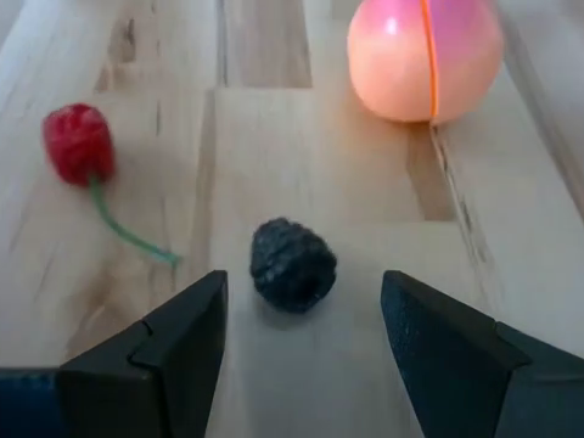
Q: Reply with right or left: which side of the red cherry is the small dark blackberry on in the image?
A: Right
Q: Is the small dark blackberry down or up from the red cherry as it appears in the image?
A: Down
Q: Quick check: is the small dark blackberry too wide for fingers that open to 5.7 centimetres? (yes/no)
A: No
